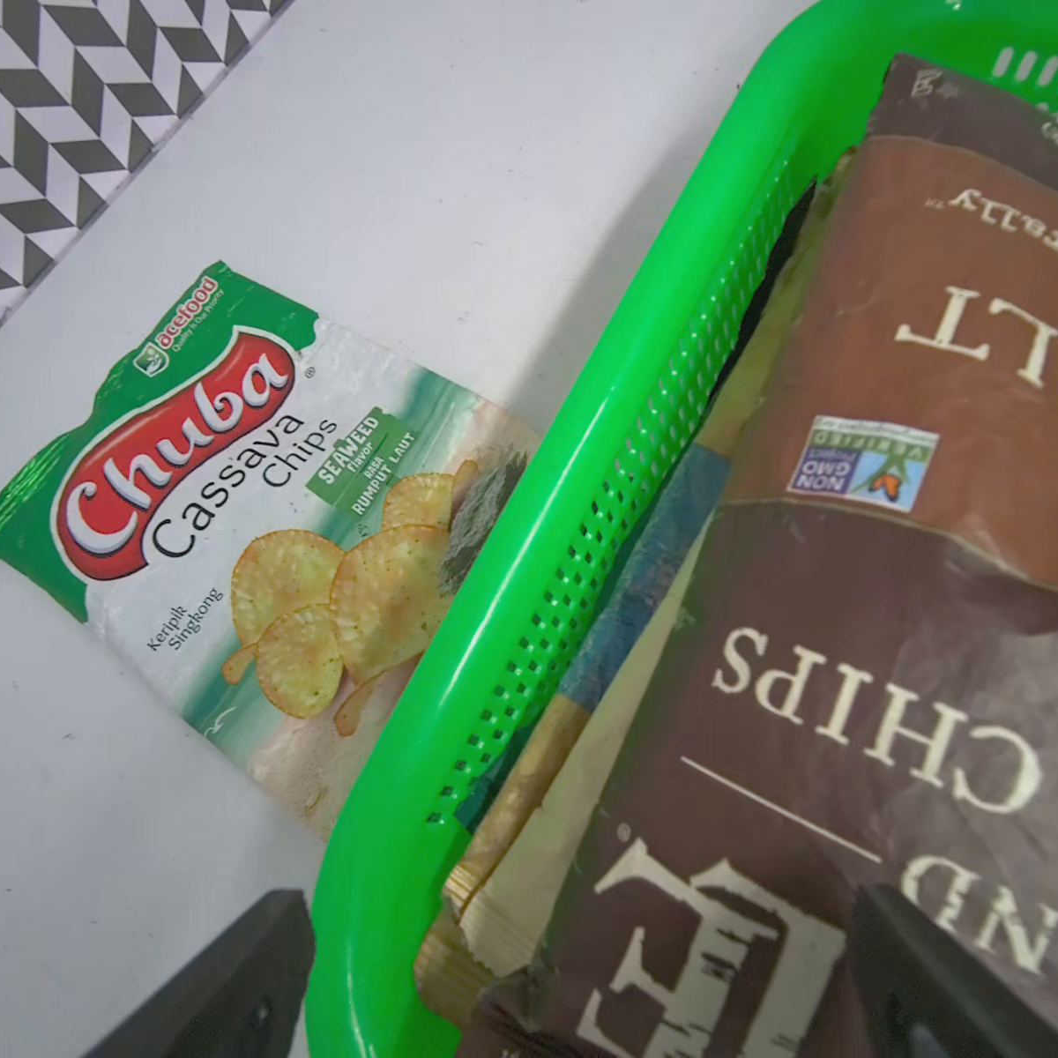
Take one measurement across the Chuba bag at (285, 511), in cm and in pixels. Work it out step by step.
Physical size ~ 19.0 cm
Edges: (149, 682), (406, 361)
Apparent size = sqrt((406 - 149)**2 + (682 - 361)**2) = 411 px
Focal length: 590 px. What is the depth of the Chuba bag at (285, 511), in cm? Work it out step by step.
Distance = focal length * physical size / apparent size = 590 * 19.0 / 411 = 27.3 cm
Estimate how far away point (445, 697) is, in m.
0.162
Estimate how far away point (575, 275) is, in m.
0.304
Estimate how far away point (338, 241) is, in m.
0.341
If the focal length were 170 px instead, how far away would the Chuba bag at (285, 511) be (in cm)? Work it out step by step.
Distance = focal length * physical size / apparent size = 170 * 19.0 / 411 = 7.9 cm
